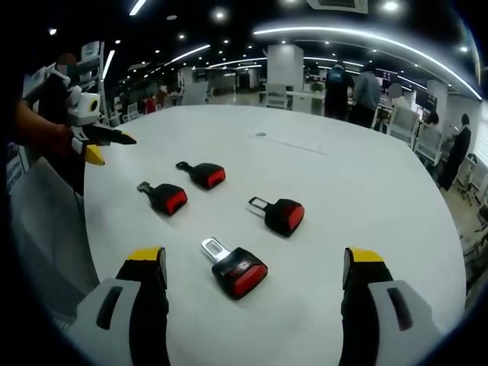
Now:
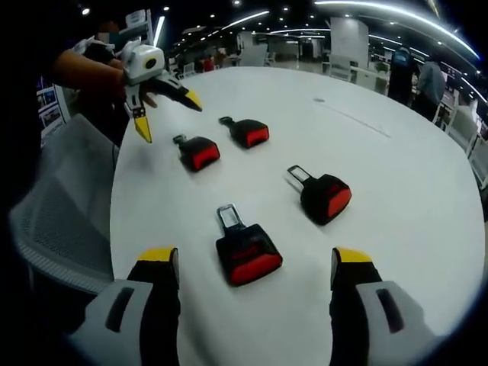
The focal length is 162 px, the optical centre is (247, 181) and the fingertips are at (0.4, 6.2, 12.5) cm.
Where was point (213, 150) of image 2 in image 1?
[181, 195]
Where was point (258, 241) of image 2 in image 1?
[245, 258]
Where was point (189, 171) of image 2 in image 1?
[163, 216]
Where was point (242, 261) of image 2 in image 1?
[238, 275]
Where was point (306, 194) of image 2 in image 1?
[268, 217]
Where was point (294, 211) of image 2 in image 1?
[262, 232]
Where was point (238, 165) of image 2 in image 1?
[205, 205]
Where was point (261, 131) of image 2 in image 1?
[218, 173]
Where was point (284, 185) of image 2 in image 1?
[248, 215]
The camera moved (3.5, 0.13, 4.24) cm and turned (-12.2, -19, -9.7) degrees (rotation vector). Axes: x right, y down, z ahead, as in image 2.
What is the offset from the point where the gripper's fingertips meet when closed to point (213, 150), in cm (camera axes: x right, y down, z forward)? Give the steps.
Same point in image 1: (181, 195)
Lens distortion: too large to triangulate
Depth by eye ≈ 25.3 cm
Right of the camera ≈ -5.6 cm
Down from the camera ≈ -5.0 cm
From the fingertips = (right, down, depth) - fingertips = (-5.6, -5.0, 25.3) - (0.4, 6.2, 12.5) = (-6.0, -11.2, 12.8) cm
If I closed now, would that point be between the fingertips? no
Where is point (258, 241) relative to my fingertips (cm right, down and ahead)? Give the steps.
Same point in image 1: (245, 258)
Lens distortion: too large to triangulate
Depth by eye ≈ 13.7 cm
Right of the camera ≈ 0.9 cm
Down from the camera ≈ 5.3 cm
From the fingertips = (right, down, depth) - fingertips = (0.9, 5.3, 13.7) - (0.4, 6.2, 12.5) = (0.5, -0.9, 1.2) cm
If I closed now, would that point be between the fingertips? maybe
